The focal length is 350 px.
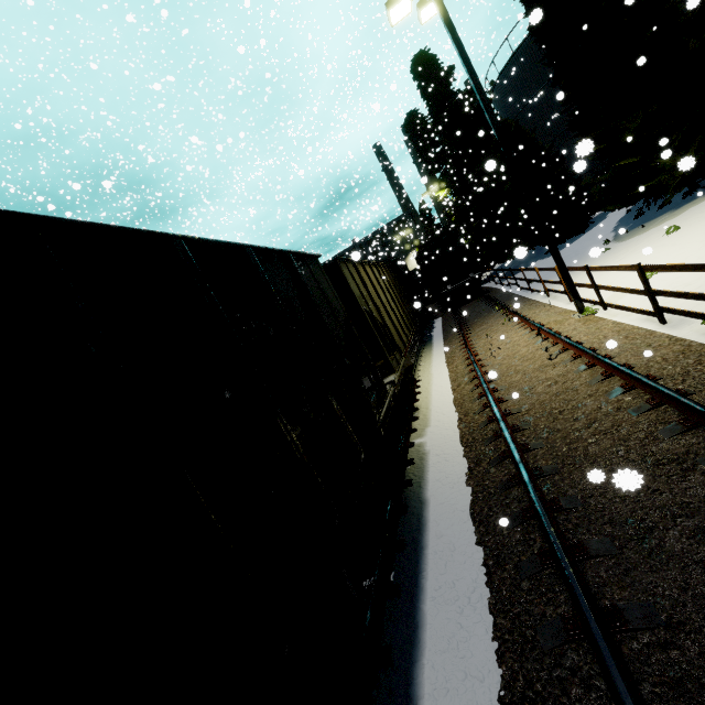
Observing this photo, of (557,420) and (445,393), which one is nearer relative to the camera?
(557,420)

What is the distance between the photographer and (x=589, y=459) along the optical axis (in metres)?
4.52

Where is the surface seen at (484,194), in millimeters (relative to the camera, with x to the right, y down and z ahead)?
(9447, -11344, 25297)

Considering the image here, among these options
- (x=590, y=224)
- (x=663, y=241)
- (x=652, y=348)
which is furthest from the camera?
(x=590, y=224)

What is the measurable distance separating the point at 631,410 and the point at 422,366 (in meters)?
8.84

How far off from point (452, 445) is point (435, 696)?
4.25m

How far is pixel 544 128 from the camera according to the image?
2425 centimetres

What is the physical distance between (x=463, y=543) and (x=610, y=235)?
18.0m

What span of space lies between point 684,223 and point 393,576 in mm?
14099

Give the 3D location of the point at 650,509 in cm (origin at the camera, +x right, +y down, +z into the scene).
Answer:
(294, 155, 347)

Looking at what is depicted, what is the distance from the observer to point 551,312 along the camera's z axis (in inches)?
471

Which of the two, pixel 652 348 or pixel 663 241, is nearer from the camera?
pixel 652 348

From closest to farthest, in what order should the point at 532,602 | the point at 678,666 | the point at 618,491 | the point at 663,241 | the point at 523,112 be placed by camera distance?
the point at 678,666, the point at 532,602, the point at 618,491, the point at 663,241, the point at 523,112

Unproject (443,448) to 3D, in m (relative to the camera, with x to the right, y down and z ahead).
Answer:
(1.75, 1.86, 6.80)

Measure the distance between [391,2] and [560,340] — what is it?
9851 millimetres

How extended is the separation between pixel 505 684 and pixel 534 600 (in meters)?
0.72

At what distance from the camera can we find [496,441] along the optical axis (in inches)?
237

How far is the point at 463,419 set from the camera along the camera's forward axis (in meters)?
7.69

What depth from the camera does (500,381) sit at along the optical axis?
8.38 metres

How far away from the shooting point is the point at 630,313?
28.2 feet

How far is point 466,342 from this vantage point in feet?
42.3

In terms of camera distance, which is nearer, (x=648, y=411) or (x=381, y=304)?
(x=648, y=411)

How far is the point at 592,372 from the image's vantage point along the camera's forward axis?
6.57 meters
